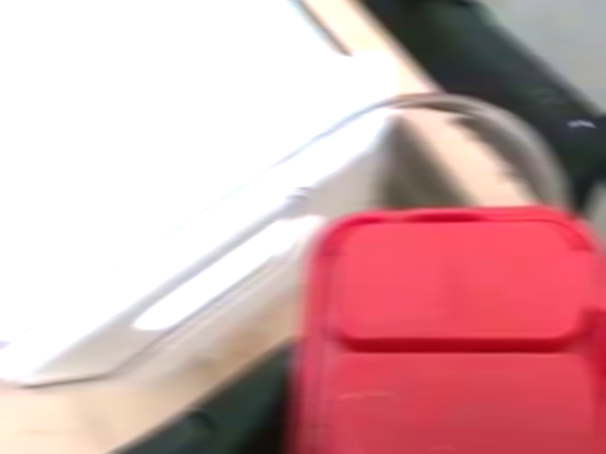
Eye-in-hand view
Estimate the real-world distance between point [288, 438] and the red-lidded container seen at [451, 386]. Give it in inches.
1.0 in
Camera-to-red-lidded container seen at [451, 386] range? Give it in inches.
3.0 in
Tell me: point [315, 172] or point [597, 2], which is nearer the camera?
point [315, 172]
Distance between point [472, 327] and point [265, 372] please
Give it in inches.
1.3 in
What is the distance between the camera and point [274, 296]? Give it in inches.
8.4 in
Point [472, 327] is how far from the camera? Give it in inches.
3.1 in
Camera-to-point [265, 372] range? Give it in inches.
3.5 in
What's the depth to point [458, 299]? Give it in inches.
3.2 in
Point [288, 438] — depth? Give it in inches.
3.2 in
